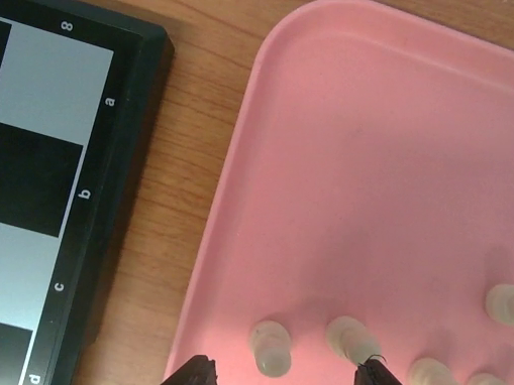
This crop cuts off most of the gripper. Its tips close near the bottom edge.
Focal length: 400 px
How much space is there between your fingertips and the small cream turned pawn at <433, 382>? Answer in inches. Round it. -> 3
